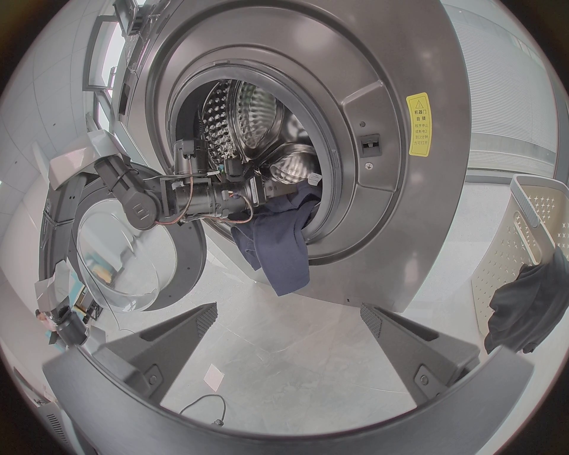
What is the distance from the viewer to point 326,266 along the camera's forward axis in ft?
0.998

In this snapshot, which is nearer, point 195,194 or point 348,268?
point 195,194

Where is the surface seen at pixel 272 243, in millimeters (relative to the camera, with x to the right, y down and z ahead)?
(-20, 27, 261)

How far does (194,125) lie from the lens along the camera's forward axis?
23.7 centimetres

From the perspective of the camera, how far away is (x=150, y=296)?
31.4 cm

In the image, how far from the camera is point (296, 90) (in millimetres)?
113

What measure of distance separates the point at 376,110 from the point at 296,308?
0.559m

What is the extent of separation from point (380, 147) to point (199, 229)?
41.0 cm

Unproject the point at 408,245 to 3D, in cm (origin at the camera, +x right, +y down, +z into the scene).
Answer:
(17.2, 2.5, 17.8)

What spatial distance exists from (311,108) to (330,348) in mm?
534

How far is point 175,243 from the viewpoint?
0.347 metres

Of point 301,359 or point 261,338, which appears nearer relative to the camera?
point 301,359

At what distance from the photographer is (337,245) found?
0.249m

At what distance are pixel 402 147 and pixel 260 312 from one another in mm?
621

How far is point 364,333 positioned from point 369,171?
44.5 centimetres

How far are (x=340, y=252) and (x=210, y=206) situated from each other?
8.71 inches

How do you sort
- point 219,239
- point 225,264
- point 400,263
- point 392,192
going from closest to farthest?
point 392,192, point 400,263, point 219,239, point 225,264

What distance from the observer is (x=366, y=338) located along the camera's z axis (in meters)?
0.345

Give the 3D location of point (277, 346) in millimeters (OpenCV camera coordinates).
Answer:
(-22, 388, 425)

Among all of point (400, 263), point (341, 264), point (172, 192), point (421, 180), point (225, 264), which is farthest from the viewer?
point (225, 264)

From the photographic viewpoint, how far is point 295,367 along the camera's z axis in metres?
0.357

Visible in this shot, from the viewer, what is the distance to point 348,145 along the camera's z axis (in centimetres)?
13.5

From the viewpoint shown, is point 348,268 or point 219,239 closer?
point 348,268
